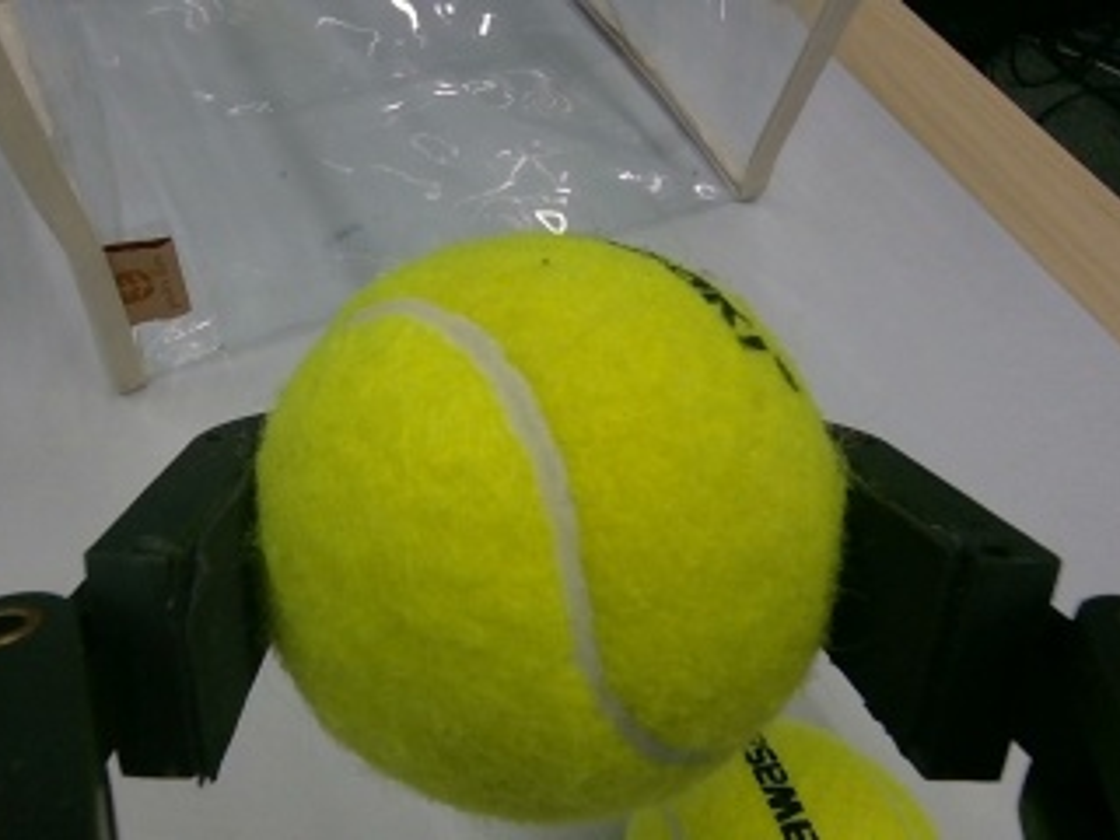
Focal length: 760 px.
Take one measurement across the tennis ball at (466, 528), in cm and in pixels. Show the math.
Actual size ≈ 5.6 cm
Edges: (260, 528), (838, 528)
Apparent size = 838 - 260 = 578 px
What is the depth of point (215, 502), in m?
0.075
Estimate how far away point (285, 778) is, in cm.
19.3
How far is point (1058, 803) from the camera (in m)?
0.063
